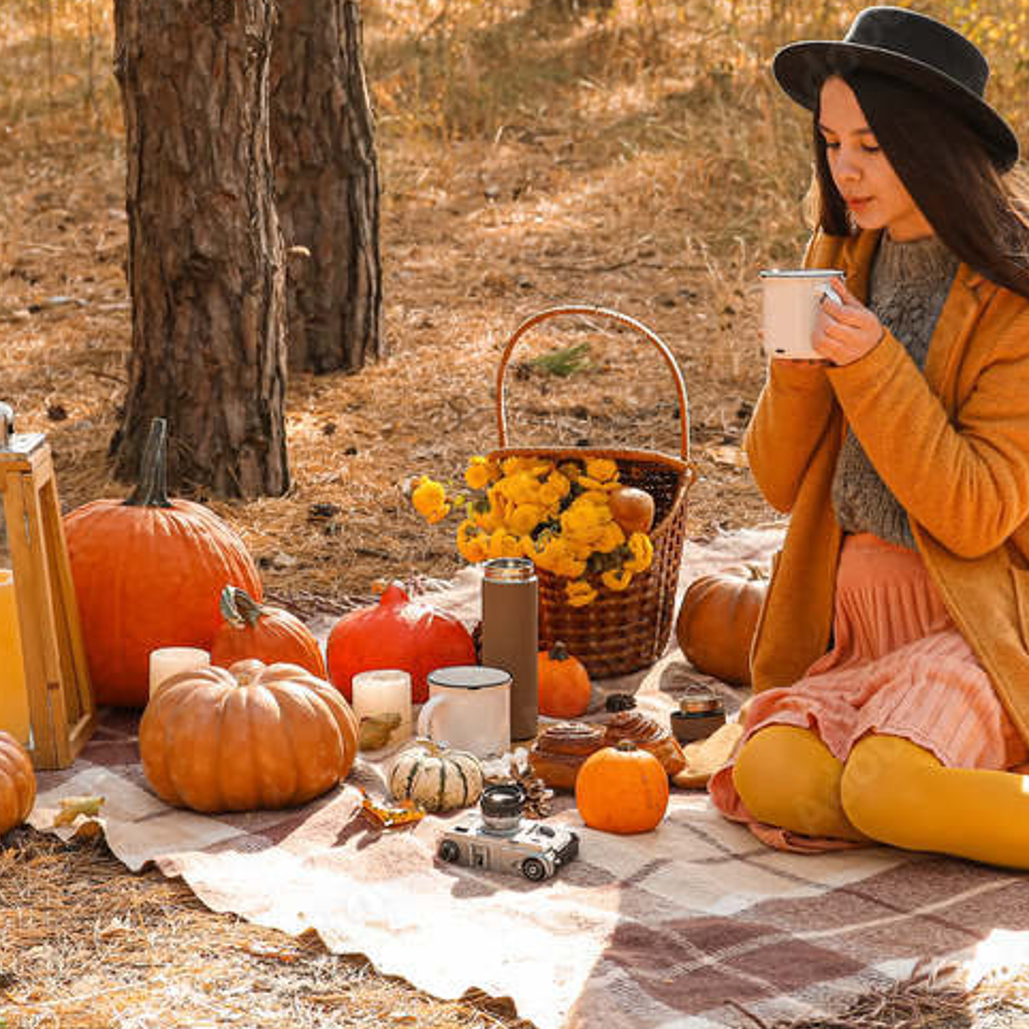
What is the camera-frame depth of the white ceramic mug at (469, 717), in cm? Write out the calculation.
Edges: (416, 720), (510, 720)
Real span across the line of sight ≈ 19.1 cm
Apparent span = 510 - 416 = 94 px
Focal length ≈ 1870 px
Depth = focal length * real span / apparent span = 1870 * 19.1 / 94 = 380.0 cm
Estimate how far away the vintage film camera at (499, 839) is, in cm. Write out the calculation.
Edges: (483, 788), (569, 861)
Real span across the line of sight ≈ 20.1 cm
Apparent span = sqrt((569 - 483)^2 + (861 - 788)^2) = 113 px
Depth = focal length * real span / apparent span = 1870 * 20.1 / 113 = 332.6 cm
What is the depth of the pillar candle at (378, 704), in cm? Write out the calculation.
Edges: (382, 669), (382, 747)
Real span across the line of sight ≈ 16.4 cm
Apparent span = 747 - 669 = 78 px
Depth = focal length * real span / apparent span = 1870 * 16.4 / 78 = 393.2 cm
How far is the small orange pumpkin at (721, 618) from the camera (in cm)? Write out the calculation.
Edges: (736, 565), (735, 684)
Real span across the line of sight ≈ 27.7 cm
Apparent span = sqrt((736 - 735)^2 + (684 - 565)^2) = 119 px
Depth = focal length * real span / apparent span = 1870 * 27.7 / 119 = 435.3 cm
